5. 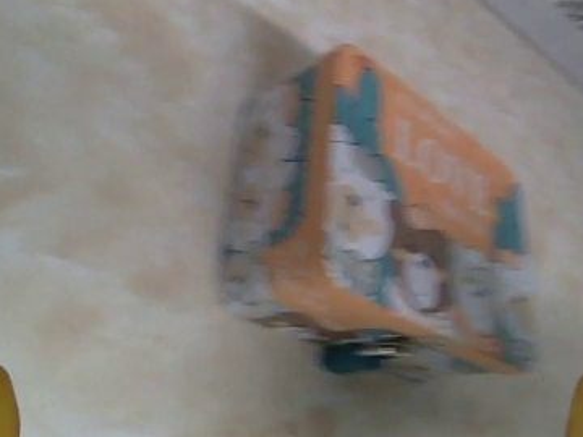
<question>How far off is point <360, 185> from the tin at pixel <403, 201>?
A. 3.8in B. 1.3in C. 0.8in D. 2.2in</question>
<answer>B</answer>
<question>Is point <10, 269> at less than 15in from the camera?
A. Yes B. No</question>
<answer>A</answer>
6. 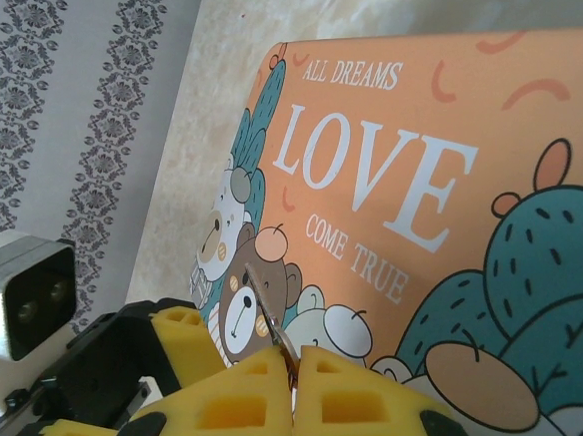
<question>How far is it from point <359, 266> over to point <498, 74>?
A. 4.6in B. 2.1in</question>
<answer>B</answer>
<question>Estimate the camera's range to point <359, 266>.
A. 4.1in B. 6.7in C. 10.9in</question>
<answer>A</answer>
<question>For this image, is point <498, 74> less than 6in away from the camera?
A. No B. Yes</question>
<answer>B</answer>
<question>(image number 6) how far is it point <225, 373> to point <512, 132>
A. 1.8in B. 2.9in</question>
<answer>B</answer>
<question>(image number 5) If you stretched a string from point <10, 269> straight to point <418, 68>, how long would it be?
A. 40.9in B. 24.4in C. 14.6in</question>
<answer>C</answer>
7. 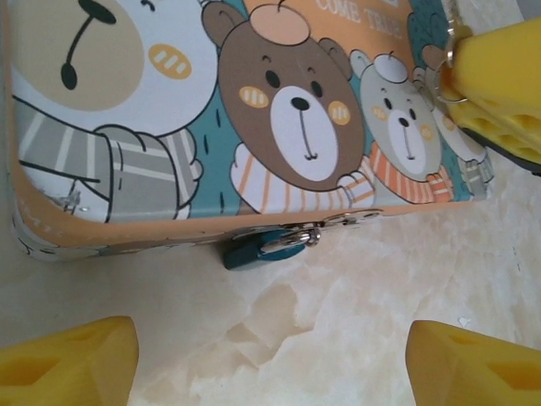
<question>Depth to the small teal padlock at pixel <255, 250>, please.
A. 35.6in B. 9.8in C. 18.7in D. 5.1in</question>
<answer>D</answer>
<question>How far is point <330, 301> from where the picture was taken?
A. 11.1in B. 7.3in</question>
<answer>B</answer>
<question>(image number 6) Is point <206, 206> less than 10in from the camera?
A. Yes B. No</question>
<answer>B</answer>
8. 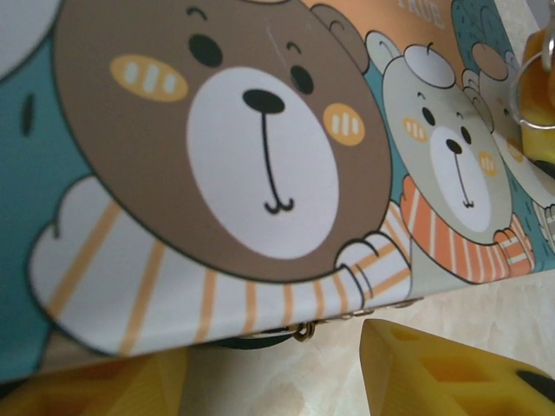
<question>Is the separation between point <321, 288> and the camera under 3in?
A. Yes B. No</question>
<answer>A</answer>
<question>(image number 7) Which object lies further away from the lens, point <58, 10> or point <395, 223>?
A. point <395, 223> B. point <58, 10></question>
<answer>A</answer>
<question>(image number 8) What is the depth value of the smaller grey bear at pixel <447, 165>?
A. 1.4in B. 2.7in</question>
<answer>B</answer>
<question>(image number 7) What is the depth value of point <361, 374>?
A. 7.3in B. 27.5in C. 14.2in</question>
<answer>A</answer>
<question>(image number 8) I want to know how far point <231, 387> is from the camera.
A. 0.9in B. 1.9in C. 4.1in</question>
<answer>C</answer>
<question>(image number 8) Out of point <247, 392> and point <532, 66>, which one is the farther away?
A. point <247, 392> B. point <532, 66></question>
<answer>A</answer>
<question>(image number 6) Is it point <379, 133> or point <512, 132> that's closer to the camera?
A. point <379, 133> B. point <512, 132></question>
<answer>B</answer>
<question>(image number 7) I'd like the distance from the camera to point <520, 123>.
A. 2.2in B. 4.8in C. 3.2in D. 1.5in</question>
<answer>B</answer>
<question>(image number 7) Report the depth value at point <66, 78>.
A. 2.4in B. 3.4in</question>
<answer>A</answer>
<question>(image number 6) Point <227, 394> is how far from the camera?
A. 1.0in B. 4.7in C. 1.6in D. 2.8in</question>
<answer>D</answer>
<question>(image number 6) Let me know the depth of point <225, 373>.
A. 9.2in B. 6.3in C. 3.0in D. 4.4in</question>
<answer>C</answer>
